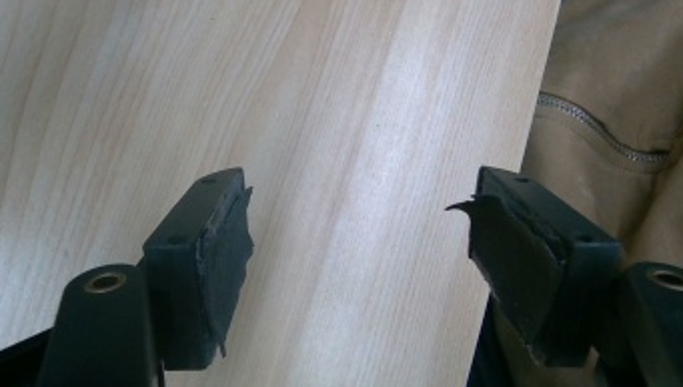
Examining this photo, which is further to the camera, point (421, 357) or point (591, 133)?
point (591, 133)

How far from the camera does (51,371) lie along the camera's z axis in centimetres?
5.3

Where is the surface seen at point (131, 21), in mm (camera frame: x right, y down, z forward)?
(-87, -71, 179)

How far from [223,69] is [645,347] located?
0.570 ft

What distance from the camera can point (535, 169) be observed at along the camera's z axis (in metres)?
0.226

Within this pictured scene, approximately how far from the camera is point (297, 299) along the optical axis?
0.184m

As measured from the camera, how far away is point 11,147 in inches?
6.43

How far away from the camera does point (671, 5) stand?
0.252 meters

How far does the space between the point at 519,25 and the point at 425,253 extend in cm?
13.0

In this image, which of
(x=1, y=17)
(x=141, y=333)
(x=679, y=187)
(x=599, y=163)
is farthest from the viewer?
(x=599, y=163)

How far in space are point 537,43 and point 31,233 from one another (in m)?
0.250

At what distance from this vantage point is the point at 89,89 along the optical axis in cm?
17.2

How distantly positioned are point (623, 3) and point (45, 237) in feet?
1.096

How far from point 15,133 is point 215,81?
0.079 meters

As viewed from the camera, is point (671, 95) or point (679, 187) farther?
point (671, 95)

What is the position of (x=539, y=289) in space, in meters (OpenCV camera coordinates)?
(0.037, 0.018, 0.080)

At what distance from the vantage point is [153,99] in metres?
0.178

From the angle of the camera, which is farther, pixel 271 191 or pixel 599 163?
pixel 599 163

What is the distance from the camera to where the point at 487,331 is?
0.253 m

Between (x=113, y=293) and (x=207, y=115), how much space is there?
12.6 cm

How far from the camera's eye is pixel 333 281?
189 mm

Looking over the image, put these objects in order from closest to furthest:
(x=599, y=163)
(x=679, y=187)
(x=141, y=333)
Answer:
(x=141, y=333)
(x=679, y=187)
(x=599, y=163)

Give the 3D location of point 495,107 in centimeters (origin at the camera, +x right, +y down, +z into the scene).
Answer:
(7.7, -4.3, 22.0)
